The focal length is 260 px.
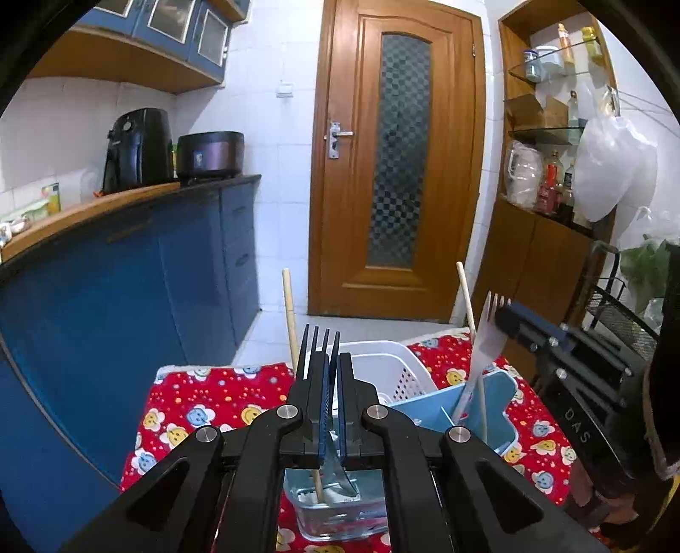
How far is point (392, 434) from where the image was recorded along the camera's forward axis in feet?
0.233

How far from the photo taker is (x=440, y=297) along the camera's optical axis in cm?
146.0

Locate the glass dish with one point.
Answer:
(340, 517)

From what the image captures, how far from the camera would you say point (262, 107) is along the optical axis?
1.042 m

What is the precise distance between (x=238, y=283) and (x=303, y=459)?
1.193 meters

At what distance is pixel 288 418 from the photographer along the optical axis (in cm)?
7.8

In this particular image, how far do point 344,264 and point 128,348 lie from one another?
1.112m

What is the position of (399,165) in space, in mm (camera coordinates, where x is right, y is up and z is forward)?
(318, 619, 1159)

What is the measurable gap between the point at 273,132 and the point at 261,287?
2.868 feet

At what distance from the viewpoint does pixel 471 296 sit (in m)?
1.355

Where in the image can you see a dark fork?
[334,354]

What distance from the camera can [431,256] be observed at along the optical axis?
135.9cm

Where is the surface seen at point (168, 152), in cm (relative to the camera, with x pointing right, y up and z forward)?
(-58.7, 49.1, 69.3)

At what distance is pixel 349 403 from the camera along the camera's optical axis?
0.289 ft

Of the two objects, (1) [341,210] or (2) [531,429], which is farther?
(1) [341,210]

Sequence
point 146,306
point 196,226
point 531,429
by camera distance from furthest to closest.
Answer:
point 196,226
point 146,306
point 531,429

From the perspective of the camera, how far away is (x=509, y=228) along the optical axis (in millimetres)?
967

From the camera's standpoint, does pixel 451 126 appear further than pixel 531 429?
Yes

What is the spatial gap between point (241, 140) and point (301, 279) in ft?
2.685
